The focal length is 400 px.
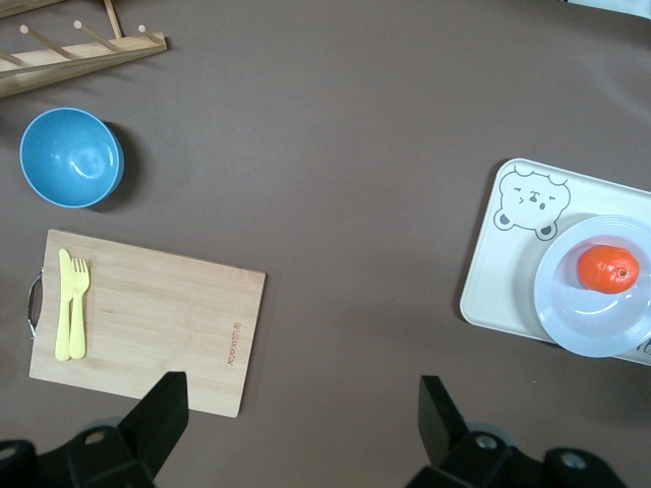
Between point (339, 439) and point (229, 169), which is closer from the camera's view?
point (229, 169)

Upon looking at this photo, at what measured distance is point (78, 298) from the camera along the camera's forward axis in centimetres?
59.2

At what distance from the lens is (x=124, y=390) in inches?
24.38

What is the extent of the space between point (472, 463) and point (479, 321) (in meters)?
0.570

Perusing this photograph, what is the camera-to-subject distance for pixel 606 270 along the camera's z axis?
56.5 centimetres

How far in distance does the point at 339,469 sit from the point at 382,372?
0.601ft

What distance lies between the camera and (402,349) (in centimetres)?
63.2

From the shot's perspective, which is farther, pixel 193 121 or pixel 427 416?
pixel 193 121

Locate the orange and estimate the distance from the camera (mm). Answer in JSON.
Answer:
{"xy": [608, 267], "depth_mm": 564}

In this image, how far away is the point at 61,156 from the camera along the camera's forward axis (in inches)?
22.31

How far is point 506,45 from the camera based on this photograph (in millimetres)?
582

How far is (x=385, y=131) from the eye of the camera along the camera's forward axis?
0.593 meters

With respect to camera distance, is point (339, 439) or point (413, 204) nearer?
point (413, 204)

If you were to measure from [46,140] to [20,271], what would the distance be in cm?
20.9

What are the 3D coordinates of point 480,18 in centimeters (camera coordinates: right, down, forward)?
(22.4, -33.9, 57.7)

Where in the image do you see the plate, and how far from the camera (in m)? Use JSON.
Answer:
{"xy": [599, 329], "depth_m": 0.634}

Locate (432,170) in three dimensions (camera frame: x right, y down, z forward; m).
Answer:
(0.159, -0.119, 0.601)

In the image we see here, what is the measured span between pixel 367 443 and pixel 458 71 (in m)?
0.605

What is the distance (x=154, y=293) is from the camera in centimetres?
60.0
